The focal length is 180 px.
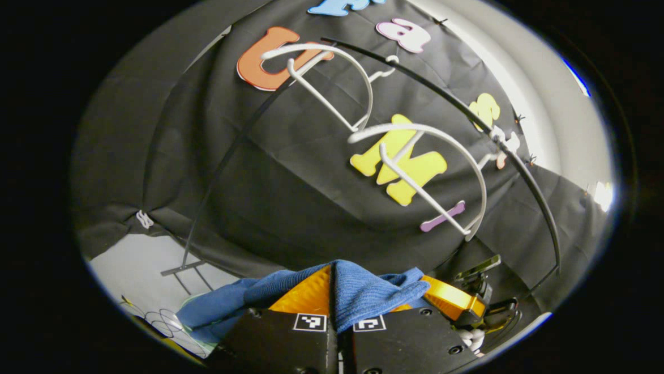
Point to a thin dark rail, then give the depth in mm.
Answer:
[450,97], 198 mm

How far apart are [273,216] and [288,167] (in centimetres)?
24.9

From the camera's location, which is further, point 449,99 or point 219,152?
point 219,152

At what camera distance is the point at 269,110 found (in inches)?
20.08

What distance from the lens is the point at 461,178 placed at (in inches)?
24.80

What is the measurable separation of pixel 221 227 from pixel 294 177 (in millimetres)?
496

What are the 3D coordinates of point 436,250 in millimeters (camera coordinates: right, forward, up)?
(535, 767, -372)

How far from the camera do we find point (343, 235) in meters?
0.738

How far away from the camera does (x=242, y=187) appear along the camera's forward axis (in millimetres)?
639

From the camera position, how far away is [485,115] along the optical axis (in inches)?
20.83

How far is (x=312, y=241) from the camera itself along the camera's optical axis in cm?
75.9

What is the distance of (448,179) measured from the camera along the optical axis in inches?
24.99

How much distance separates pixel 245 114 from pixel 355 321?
64.9 cm

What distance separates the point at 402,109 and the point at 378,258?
2.475ft

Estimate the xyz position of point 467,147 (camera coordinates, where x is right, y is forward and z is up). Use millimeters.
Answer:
(571, 589, 193)

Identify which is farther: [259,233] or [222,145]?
[259,233]

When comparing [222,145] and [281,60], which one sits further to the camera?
[222,145]

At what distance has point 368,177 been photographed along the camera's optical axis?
0.623 metres
